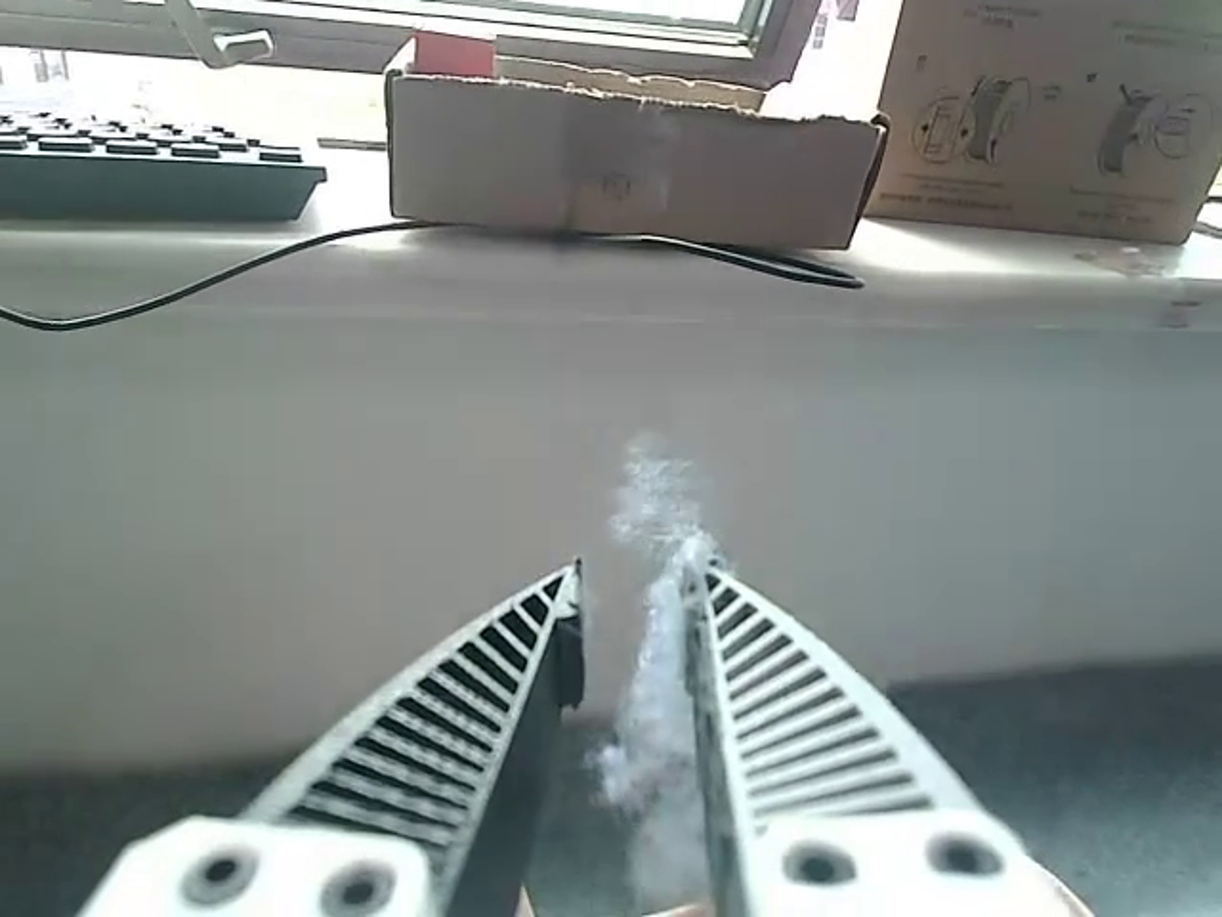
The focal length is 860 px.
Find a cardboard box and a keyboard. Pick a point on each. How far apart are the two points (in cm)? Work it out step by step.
Cardboard box: at (611, 172), depth ≈ 31.1 cm
Keyboard: at (144, 176), depth ≈ 29.1 cm
Offset in the image plane ≈ 15.7 cm
Depth offset = 31.1 − 29.1 = 2.0 cm
Straight-line distance = √(offset in the image plane² + depth offset²) = √(15.7² + 2.0²) = 15.8 cm
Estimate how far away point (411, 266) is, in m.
0.309
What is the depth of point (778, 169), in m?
0.317
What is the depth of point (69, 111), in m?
0.344
